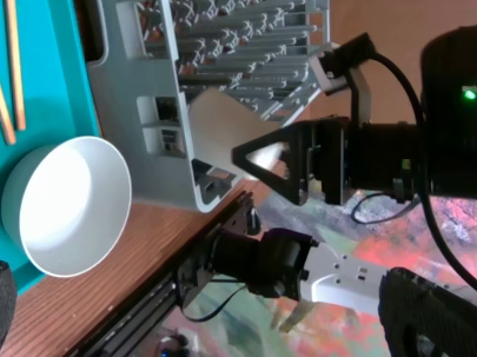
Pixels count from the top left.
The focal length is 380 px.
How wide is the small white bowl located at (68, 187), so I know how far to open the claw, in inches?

About 4.5 inches across.

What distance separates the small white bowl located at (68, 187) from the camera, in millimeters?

Roughly 364 millimeters from the viewpoint.

